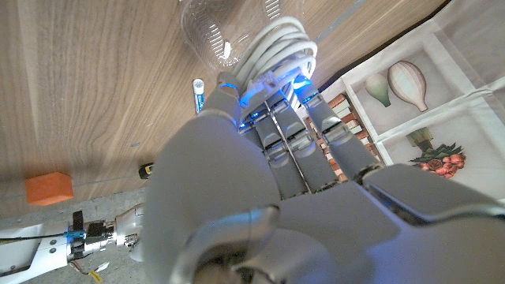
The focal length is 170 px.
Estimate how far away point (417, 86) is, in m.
0.407
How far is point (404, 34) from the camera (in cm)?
42.9
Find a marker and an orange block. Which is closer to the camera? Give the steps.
Marker: pixel (200, 93), depth ≈ 32.3 cm
Orange block: pixel (48, 189), depth ≈ 39.6 cm
Depths: 32.3 < 39.6
Closer: marker
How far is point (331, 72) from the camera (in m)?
0.485
